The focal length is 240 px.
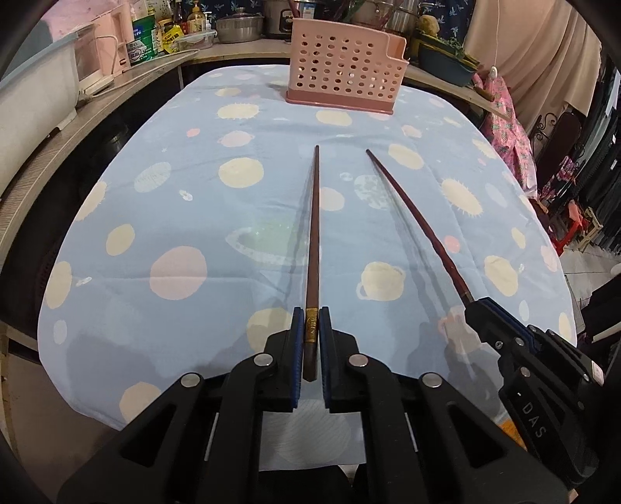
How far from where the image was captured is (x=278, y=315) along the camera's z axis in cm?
15.2

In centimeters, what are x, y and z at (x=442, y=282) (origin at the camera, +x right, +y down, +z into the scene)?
(11.1, 2.6, 18.0)

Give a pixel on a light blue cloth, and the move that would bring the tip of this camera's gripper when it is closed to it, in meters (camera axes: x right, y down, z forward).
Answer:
(174, 202), offset (-0.126, -0.080, 0.061)

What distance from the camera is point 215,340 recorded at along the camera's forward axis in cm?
13.8

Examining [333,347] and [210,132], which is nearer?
[333,347]

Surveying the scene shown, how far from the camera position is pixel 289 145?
0.251 meters

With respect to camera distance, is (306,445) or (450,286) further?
(450,286)

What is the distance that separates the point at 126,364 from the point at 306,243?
167mm

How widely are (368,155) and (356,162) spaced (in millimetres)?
26

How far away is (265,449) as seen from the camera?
104 mm

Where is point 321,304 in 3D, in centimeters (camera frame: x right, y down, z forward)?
(0.7, 3.6, 15.9)

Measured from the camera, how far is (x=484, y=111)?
0.627 m

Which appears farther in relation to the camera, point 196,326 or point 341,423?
point 196,326

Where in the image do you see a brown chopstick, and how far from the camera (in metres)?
(313, 229), 0.173 metres

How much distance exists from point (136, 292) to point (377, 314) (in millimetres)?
181

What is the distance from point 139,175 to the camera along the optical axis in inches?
8.20

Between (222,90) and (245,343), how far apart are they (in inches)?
16.36

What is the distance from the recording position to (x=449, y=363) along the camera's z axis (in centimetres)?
14.3

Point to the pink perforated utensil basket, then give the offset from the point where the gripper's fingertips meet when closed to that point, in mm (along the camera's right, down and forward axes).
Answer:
(344, 68), offset (49, -305, 145)

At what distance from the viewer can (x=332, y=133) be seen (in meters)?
0.276
